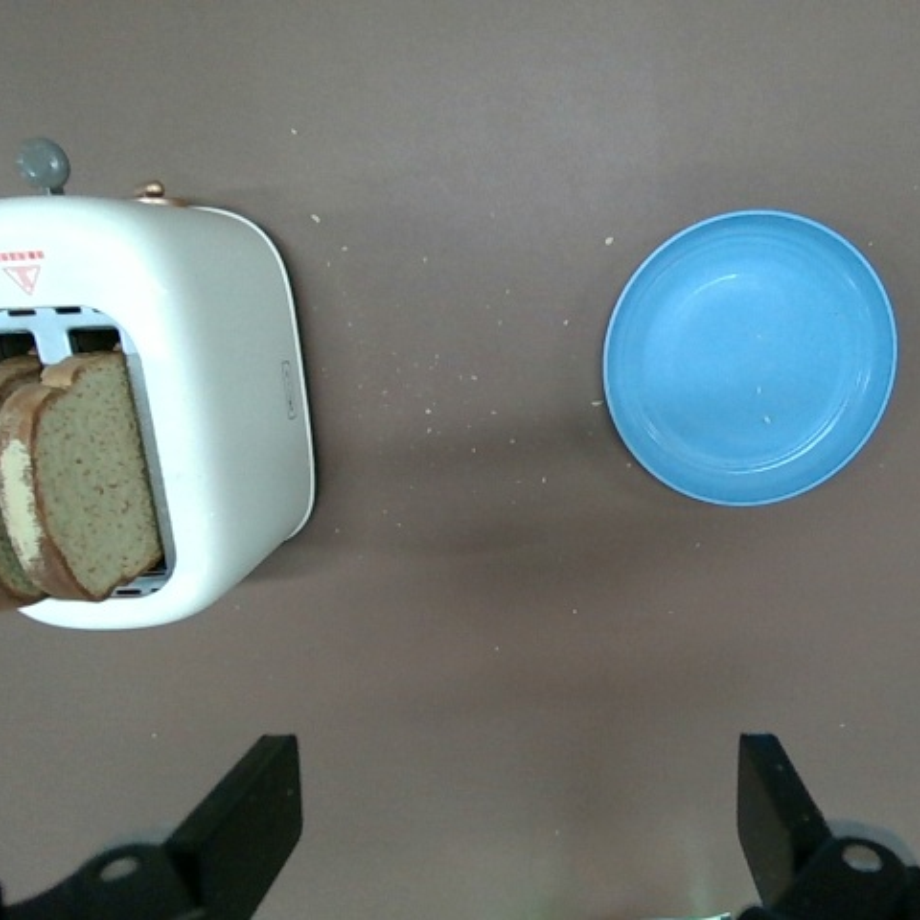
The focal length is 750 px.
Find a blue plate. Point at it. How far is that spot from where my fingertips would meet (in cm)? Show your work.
Where the fingertips would meet: pixel (523, 749), depth ≈ 16.4 cm
Blue plate: pixel (750, 355), depth ≈ 51.6 cm
Ahead = object depth - fingertip depth = 51.6 - 16.4 = 35.2 cm
Right of the fingertips ≈ 13.6 cm
Down from the fingertips ≈ -14.1 cm
Distance = √(ahead² + right² + down²) = √(35.2² + 13.6² + (-14.1)²) = 40.3 cm
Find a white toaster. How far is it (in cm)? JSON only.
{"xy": [219, 384], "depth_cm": 38.8}
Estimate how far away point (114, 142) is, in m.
0.478
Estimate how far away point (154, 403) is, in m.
0.363
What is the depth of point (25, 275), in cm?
34.5
